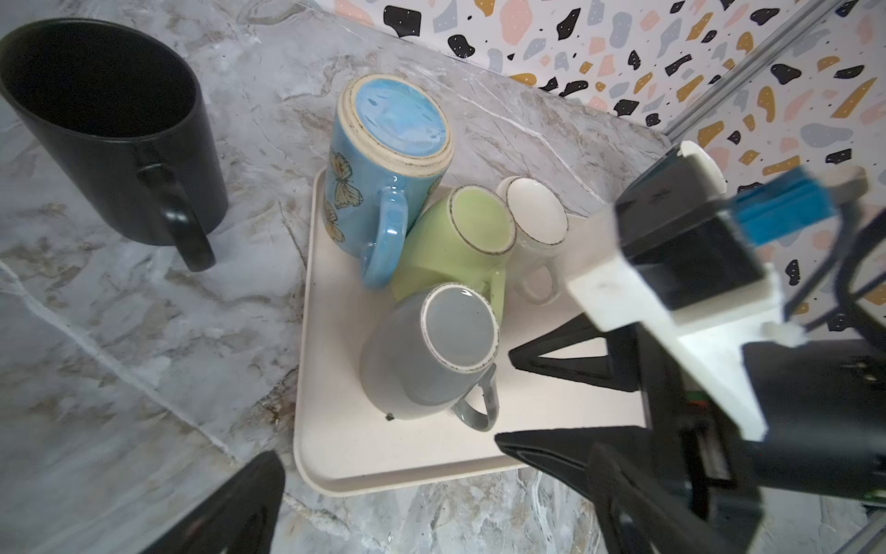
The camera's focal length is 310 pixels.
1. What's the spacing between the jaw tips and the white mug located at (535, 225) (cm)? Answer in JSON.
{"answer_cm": 22.2}
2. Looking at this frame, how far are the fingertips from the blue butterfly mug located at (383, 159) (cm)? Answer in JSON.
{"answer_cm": 16.2}
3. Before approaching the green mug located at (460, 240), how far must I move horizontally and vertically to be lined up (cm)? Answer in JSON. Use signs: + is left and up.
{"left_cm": -1.5, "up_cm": 2.1}
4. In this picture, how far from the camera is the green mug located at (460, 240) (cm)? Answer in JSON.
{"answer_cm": 20.6}
